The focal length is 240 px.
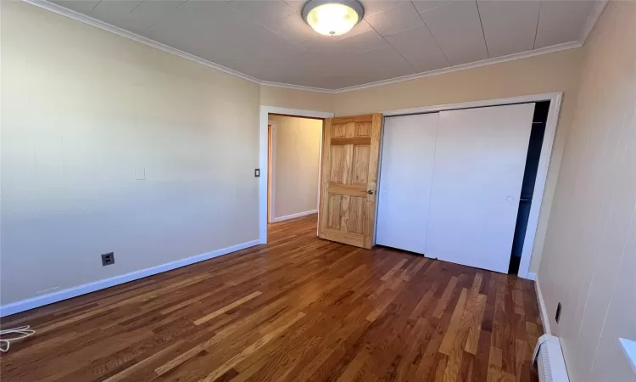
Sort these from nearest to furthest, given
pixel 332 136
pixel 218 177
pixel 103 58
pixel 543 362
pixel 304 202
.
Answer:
pixel 543 362 < pixel 103 58 < pixel 218 177 < pixel 332 136 < pixel 304 202

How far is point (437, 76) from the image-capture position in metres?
3.04

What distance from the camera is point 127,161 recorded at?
7.74 feet

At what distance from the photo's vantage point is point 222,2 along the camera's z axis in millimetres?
1789

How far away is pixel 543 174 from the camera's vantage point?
253cm

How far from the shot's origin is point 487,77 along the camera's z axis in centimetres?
274

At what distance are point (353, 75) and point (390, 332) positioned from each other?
2.96 m

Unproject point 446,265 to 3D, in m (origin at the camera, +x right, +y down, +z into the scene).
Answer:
(1.67, 0.97, 3.12)

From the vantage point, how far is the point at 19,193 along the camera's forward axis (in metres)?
1.86

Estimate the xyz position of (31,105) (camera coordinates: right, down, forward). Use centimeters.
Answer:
(-222, -66, 186)

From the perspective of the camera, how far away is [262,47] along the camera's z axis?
97.3 inches

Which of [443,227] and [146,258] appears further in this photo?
[443,227]

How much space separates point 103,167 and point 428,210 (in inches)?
147

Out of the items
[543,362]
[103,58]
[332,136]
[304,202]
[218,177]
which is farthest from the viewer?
[304,202]

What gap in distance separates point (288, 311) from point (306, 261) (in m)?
1.10

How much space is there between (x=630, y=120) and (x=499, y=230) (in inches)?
82.9

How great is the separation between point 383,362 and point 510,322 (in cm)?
125

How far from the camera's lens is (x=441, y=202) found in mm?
3195

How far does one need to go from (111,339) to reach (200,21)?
2.55 m

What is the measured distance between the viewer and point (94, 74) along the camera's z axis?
6.93 feet

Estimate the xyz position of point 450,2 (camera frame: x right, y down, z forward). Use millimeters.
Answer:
(953, -1349, 1724)

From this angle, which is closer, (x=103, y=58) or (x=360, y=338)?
(x=360, y=338)

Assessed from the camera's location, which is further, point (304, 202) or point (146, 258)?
point (304, 202)
